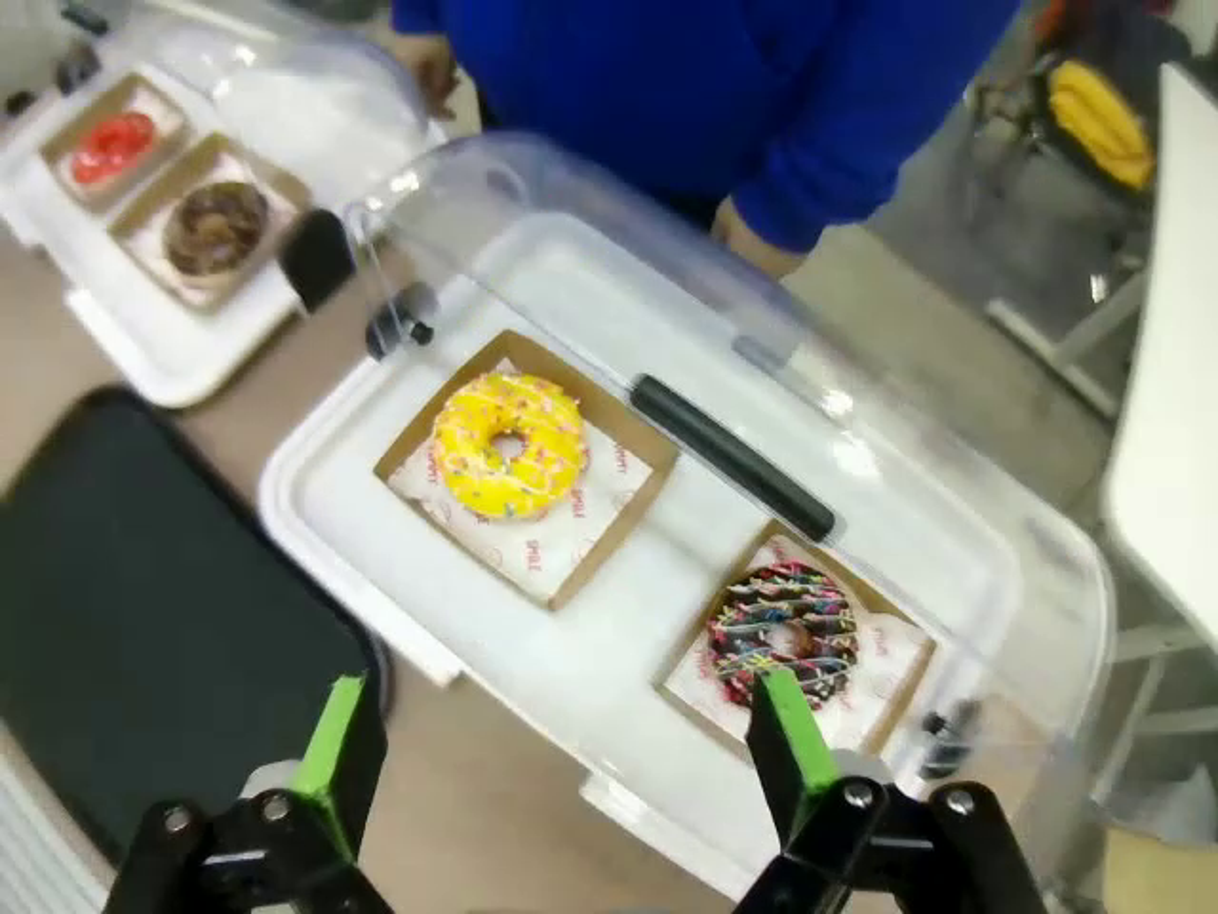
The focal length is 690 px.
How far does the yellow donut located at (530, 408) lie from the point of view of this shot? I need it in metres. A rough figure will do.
Estimated at 0.41 metres.

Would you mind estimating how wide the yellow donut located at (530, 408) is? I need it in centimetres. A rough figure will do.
Approximately 9 centimetres.

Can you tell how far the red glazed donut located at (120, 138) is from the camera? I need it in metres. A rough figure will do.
Depth: 0.47 metres.

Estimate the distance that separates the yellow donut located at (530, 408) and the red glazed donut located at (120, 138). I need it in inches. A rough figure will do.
I'd say 19 inches.

